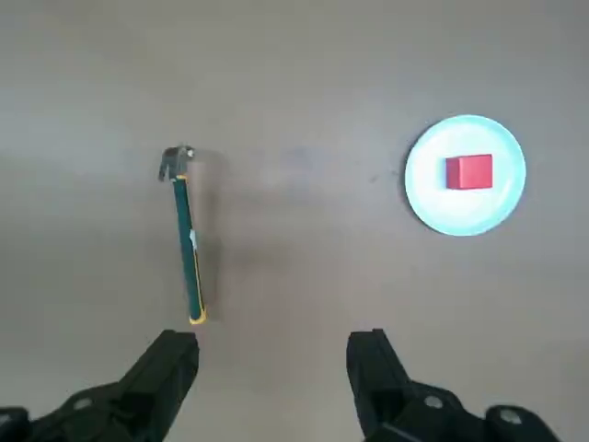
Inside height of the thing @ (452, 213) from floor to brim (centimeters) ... 1.2
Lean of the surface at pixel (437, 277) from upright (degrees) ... 90
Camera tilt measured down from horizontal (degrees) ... 83
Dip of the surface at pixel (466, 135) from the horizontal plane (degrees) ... 4
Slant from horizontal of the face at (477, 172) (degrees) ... 2
